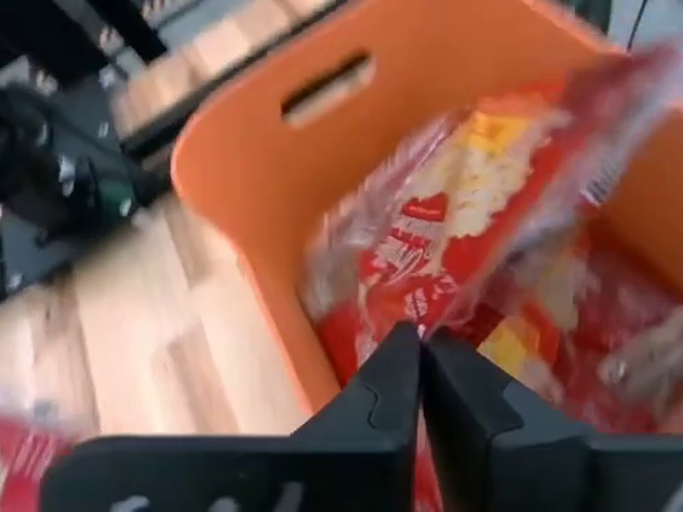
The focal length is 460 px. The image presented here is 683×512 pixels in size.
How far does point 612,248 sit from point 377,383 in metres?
0.181

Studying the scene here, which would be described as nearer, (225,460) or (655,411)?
(225,460)

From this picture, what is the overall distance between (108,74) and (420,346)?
0.520 metres

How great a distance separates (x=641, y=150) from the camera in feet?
0.580

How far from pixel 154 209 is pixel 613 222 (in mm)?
348

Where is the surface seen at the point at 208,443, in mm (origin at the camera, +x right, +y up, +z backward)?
(-10, -14, -36)

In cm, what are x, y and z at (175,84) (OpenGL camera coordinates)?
(-16.3, 17.0, -47.1)

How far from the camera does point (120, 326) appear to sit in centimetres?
35.9

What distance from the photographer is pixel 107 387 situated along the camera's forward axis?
33.7 centimetres

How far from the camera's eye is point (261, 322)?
1.035 ft

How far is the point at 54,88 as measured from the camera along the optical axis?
1.592 feet

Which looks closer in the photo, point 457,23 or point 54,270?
point 457,23

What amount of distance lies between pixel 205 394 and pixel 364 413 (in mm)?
268

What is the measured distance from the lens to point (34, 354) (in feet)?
1.237

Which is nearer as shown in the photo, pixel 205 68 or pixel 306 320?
pixel 306 320

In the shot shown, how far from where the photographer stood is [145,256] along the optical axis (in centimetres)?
38.3

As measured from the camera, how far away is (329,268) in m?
0.247

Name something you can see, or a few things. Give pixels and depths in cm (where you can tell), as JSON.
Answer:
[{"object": "orange basket", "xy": [253, 142], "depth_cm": 26.1}, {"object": "red popcorn bag", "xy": [497, 226]}]
